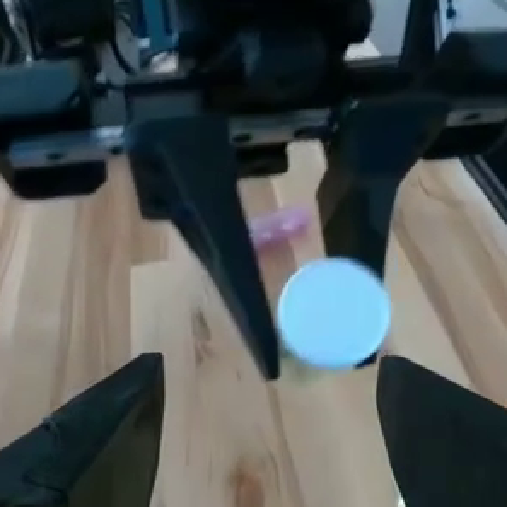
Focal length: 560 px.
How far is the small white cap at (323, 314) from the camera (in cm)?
13.9
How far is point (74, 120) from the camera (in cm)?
16.6
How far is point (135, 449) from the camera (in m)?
0.081
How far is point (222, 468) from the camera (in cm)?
32.4
